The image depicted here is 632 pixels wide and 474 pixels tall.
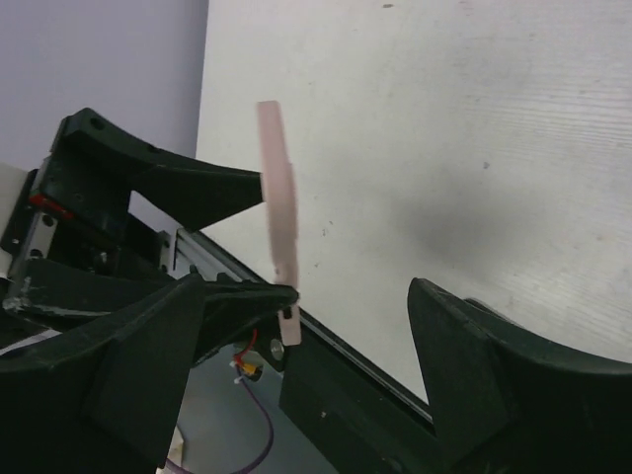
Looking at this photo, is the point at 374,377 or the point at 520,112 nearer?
the point at 520,112

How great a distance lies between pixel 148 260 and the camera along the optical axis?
254 millimetres

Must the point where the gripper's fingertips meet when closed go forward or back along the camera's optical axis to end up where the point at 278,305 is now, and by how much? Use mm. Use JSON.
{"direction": "forward", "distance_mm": 55}

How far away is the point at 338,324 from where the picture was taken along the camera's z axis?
1.460 ft

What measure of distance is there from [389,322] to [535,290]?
0.14 metres

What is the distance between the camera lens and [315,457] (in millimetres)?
490

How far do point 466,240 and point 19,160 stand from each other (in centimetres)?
63.9

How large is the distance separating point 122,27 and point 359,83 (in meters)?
0.44

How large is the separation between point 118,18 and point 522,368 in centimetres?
72.9

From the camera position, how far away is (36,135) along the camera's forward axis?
0.58 m

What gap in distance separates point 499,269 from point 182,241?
24.41 inches

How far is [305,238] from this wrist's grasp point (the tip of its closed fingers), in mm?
333

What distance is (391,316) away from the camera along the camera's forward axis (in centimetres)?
38.5

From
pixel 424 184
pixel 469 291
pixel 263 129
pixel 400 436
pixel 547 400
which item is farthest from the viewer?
pixel 400 436

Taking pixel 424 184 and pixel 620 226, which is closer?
pixel 620 226

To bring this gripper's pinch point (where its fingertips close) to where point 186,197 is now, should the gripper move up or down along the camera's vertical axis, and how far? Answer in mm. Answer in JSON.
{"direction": "up", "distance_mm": 43}

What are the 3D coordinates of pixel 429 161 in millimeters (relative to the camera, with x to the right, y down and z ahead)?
(101, -65, 342)

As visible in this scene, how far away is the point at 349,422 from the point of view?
0.44m

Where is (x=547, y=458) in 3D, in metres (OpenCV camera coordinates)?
(0.041, 0.039, 0.068)

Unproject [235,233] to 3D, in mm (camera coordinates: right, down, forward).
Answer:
(-124, -3, 618)

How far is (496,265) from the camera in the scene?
302 millimetres

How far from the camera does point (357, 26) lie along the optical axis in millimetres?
395

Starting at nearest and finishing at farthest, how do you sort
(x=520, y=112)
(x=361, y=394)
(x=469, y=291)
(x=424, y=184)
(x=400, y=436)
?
1. (x=520, y=112)
2. (x=469, y=291)
3. (x=424, y=184)
4. (x=400, y=436)
5. (x=361, y=394)

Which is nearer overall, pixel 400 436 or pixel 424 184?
pixel 424 184

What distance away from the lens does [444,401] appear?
4.38 inches

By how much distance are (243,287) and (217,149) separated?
49.6 centimetres

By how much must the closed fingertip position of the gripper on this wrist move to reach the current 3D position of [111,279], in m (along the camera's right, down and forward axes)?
(-0.087, 0.001, 0.023)
